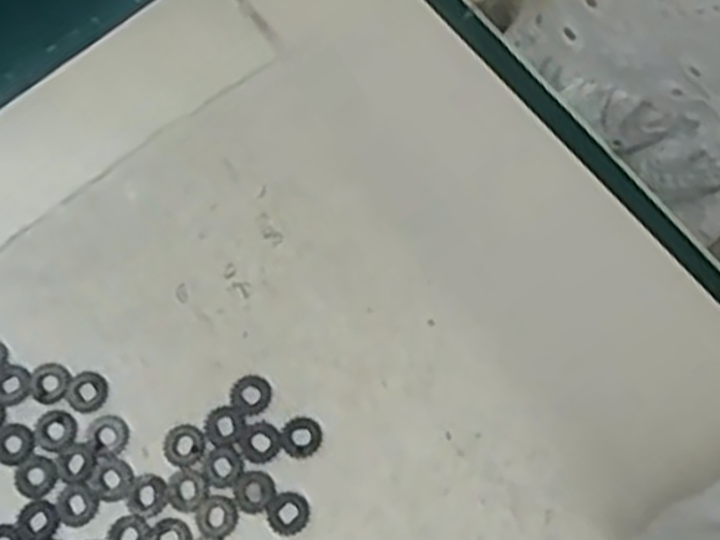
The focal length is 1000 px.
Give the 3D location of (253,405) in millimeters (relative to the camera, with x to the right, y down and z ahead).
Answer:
(-27, 35, 260)

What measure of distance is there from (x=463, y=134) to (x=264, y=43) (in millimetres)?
64

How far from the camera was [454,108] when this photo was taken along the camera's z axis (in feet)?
0.90

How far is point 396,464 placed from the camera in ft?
0.83

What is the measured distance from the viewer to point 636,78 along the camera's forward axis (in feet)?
0.90

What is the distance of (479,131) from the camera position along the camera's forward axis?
0.27m

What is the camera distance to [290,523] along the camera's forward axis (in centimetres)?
25.0

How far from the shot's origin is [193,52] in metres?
0.29

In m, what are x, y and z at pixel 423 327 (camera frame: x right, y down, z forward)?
(0.017, 0.015, 0.262)

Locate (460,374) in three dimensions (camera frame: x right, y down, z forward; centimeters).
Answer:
(2.6, 2.7, 25.8)

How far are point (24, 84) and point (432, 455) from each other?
0.16 m

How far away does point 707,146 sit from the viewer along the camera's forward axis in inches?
10.85

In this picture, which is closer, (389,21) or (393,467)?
(393,467)

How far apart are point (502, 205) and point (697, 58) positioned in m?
0.06

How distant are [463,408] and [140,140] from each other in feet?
0.38

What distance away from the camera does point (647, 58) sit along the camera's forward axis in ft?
0.86

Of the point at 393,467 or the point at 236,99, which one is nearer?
the point at 393,467

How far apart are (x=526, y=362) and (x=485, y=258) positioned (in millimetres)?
30

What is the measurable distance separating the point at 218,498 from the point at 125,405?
35mm

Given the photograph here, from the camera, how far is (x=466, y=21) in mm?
291
